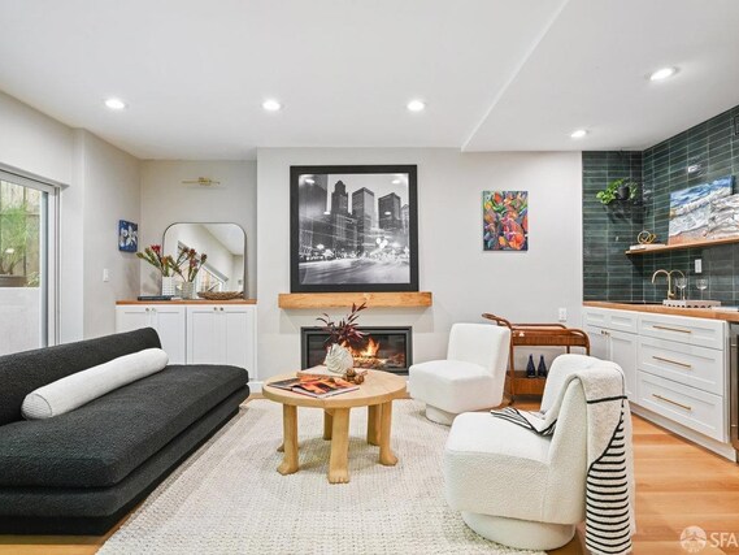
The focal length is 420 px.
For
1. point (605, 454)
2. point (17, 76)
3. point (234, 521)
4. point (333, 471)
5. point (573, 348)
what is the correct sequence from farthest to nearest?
point (573, 348)
point (17, 76)
point (333, 471)
point (234, 521)
point (605, 454)

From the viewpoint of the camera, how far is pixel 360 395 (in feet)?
7.97

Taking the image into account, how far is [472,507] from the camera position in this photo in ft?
5.76

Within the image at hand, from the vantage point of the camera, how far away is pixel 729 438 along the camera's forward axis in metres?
2.61

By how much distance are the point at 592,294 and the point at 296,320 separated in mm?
3091

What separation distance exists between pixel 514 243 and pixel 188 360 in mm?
3624

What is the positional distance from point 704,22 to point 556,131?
5.42 feet

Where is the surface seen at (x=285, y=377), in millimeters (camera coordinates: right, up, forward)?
(-578, -686, 2921)

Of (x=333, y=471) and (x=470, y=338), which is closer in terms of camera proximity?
(x=333, y=471)

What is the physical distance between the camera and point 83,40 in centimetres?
250

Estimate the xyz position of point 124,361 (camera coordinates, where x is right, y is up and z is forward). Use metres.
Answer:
(-1.66, -0.57, 2.89)

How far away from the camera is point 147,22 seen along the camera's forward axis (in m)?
2.33

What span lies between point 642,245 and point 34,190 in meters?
5.58

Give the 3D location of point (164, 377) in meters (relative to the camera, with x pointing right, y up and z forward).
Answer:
(-1.46, -0.71, 3.04)

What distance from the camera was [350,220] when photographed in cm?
445

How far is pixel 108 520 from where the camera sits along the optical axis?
1.88 meters

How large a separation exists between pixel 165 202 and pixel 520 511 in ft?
15.8

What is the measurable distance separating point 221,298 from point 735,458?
176 inches

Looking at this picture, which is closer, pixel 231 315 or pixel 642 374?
pixel 642 374

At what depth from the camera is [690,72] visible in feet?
8.93

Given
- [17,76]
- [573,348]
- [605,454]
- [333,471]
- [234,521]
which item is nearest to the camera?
[605,454]

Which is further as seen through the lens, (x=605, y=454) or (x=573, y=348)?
(x=573, y=348)

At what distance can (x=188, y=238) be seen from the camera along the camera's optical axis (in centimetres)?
497
